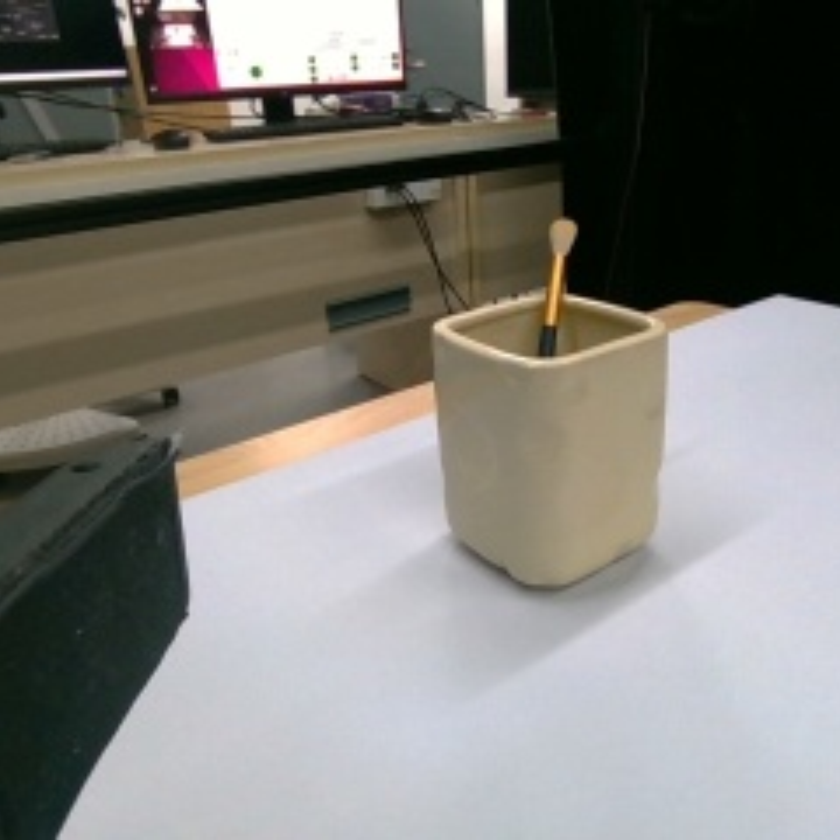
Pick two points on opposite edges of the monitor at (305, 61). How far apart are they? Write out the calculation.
Actual size: about 58.9 cm
Edge pixels: (141, 61), (404, 61)
Size in pixels = 404 - 141 = 263 px
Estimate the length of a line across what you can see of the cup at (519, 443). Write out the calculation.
Actual size: about 9.5 cm
Edge pixels: (442, 449), (662, 434)
Size in pixels = sqrt((662 - 442)^2 + (449 - 434)^2) = 221 px
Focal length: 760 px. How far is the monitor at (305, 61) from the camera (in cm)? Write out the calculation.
Distance from the camera = focal length * actual size / size in pixels = 760 * 58.9 / 263 = 170.2 cm
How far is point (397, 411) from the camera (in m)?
0.57
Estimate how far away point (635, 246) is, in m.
1.56
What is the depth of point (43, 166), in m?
1.25
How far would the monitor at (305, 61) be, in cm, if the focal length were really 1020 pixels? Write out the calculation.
Distance from the camera = focal length * actual size / size in pixels = 1020 * 58.9 / 263 = 228.4 cm
